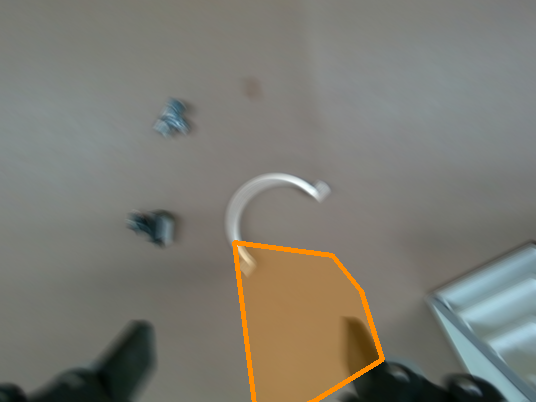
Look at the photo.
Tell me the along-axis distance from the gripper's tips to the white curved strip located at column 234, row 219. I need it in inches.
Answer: Approx. 14.1 in
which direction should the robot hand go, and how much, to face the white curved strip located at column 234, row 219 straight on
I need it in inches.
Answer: Left: 1.9 in, then up: 0.3 in
